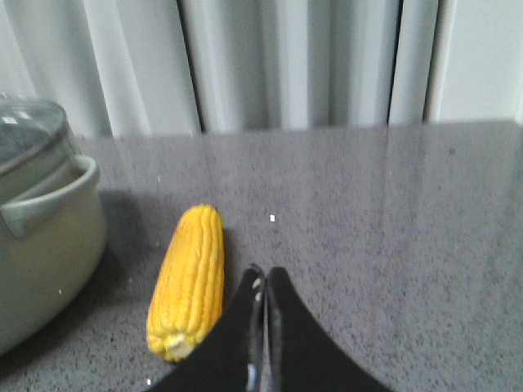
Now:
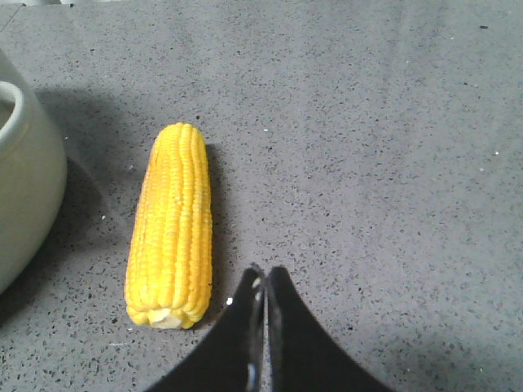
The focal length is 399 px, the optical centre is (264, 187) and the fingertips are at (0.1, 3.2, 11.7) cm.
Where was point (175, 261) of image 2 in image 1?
[192, 295]
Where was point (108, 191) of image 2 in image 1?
[136, 262]
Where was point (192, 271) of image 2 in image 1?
[205, 304]
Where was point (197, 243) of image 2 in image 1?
[211, 285]
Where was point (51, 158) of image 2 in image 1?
[96, 227]
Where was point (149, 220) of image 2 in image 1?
[173, 266]
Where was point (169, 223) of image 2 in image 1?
[189, 268]
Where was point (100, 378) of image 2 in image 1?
out of view
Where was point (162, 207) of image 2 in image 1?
[184, 258]
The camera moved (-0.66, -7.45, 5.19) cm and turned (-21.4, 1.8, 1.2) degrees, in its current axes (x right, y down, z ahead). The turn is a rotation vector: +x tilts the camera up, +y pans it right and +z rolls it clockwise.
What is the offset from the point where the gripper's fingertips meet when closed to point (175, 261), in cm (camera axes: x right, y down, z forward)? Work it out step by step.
Match in image 1: (192, 295)
Lens distortion: small
Corrected for the turn = (192, 295) rotated by (21.4, -1.8, -1.2) degrees = (182, 145)
Parallax in y = 145 - 261 = -116 px
Pixels from centre = 145 - 187 = -42 px
Depth = (focal length * move down - pixels from centre * move ahead) / parallax = (399 * (-7.45) - (-42) * 5.19) / (-116) = (-2972.55 - (-217.98)) / (-116) = -2754.57 / (-116) = 23.7 cm
Right of the camera = (x - centre x) * depth / focal length = (175 - 264) * 23.7 / 399 = -5.3 cm
Down from the camera = (y - centre y) * depth / focal length = (261 - 187) * 23.7 / 399 = 4.4 cm
From the fingertips = (right, down, depth) - fingertips = (-5.3, 4.4, 23.7) - (0.1, 3.2, 11.7) = (-5.4, 1.2, 12.0) cm
Between the fingers? no
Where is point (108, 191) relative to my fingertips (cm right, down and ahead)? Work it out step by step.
Match in image 1: (136, 262)
Lens distortion: small
Corrected for the turn = (136, 262) rotated by (21.4, -1.8, -1.2) degrees = (122, 114)
Parallax in y = 114 - 191 = -77 px
Pixels from centre = 114 - 187 = -73 px
Depth = (focal length * move down - pixels from centre * move ahead) / parallax = (399 * (-7.45) - (-73) * 5.19) / (-77) = (-2972.55 - (-378.87)) / (-77) = -2593.68 / (-77) = 33.7 cm
Right of the camera = (x - centre x) * depth / focal length = (108 - 264) * 33.7 / 399 = -13.2 cm
Down from the camera = (y - centre y) * depth / focal length = (191 - 187) * 33.7 / 399 = 0.3 cm
From the fingertips = (right, down, depth) - fingertips = (-13.2, 0.3, 33.7) - (0.1, 3.2, 11.7) = (-13.3, -2.9, 22.0) cm
Between the fingers? no
